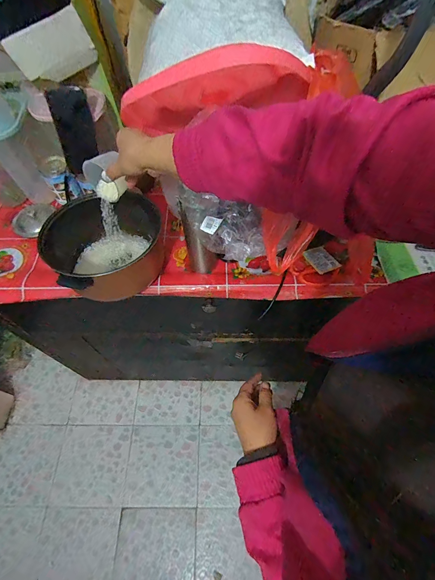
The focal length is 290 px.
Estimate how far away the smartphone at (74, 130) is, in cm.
63.6
